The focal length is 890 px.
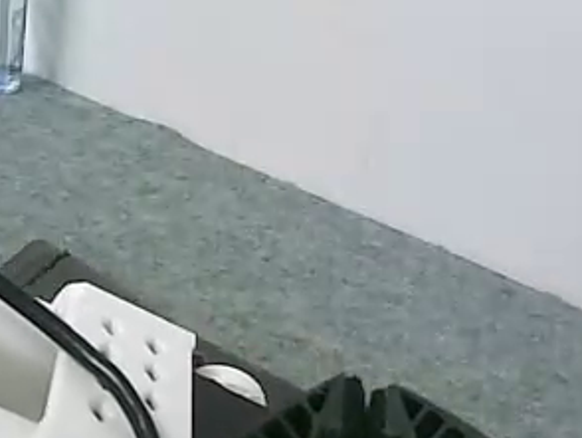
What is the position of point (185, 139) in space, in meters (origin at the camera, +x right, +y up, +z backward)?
(-0.076, 0.058, -0.678)

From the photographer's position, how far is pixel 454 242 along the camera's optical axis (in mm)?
659

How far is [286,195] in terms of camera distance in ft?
2.06

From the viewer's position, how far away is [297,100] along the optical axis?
0.68 meters

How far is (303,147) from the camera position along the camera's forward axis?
689mm

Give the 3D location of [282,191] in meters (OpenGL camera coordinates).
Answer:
(-0.006, 0.019, -0.633)

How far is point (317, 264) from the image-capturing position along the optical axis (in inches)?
22.11

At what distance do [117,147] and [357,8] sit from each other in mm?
192

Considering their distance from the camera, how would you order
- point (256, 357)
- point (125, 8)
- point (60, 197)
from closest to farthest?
point (256, 357) < point (60, 197) < point (125, 8)

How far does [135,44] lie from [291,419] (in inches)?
25.04

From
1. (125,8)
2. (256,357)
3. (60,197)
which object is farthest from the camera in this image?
(125,8)

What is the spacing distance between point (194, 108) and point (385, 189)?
165mm

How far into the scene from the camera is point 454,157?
635 millimetres

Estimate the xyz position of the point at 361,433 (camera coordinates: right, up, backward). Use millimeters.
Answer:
(10, -30, -126)

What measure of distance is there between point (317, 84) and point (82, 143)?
0.17m

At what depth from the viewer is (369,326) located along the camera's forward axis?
1.689ft

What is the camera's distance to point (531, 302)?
0.56 meters

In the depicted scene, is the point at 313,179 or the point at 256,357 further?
the point at 313,179

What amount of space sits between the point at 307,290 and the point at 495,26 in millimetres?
218

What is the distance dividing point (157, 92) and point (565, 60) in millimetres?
324

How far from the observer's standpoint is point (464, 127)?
0.62 m

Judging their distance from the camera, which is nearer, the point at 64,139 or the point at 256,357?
the point at 256,357
